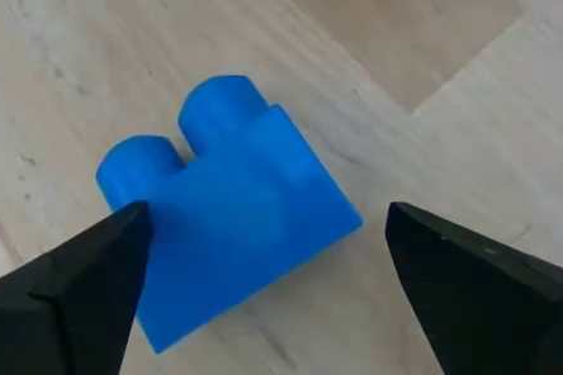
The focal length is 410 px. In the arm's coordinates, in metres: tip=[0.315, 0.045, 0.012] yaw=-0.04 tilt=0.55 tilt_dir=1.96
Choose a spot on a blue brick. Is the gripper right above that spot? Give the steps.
Blue brick: at (228, 210)
Where the gripper would land: (270, 219)
Error right in the picture ≈ -0.009 m
Error up in the picture ≈ 0.002 m
Picture right, in the arm's axes = (cos(yaw), sin(yaw)) = (cos(-0.04), sin(-0.04)) = (0.999, -0.040)
Picture up, in the arm's axes = (-sin(yaw), cos(yaw)) = (0.040, 0.999)
Move = error right · picture right + error up · picture up = -0.009 · (0.999, -0.040) + 0.002 · (0.040, 0.999) = (-0.009, 0.002) m
New position = tip + move = (0.315, 0.045) + (-0.009, 0.002) = (0.306, 0.047) m
Distance to move = √((-0.009)² + 0.002²) = 0.009 m
Lined up (within 0.02 m)? 0.009 < 0.02, so yes
